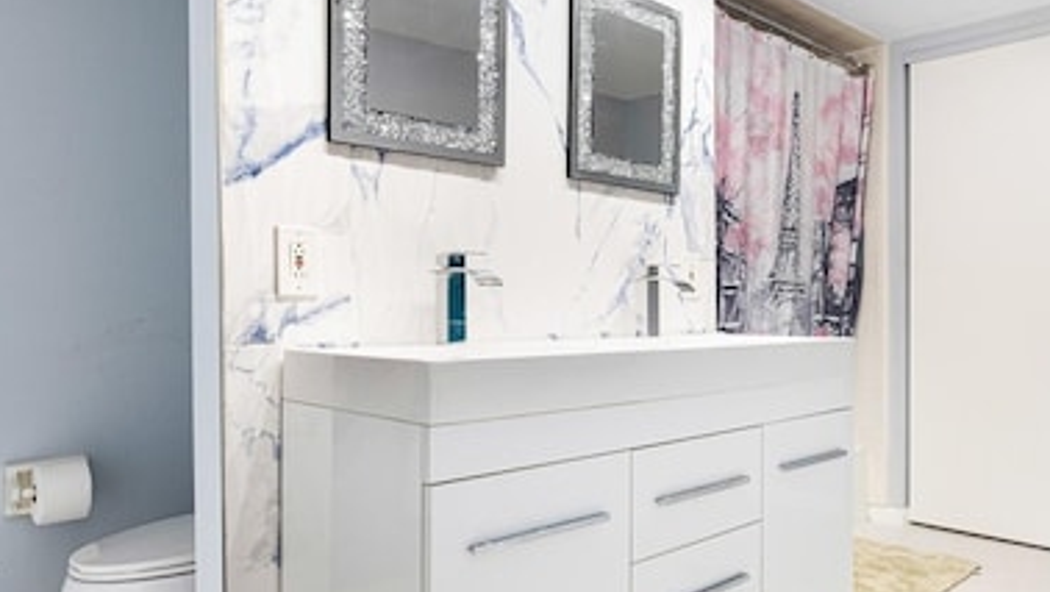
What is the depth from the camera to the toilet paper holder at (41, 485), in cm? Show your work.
Edges: (2, 490), (93, 490)
True span across the view ≈ 22.9 cm
Apparent span = 93 - 2 = 91 px
Focal length ≈ 810 px
Depth = focal length × true span / apparent span = 810 × 22.9 / 91 = 203.8 cm
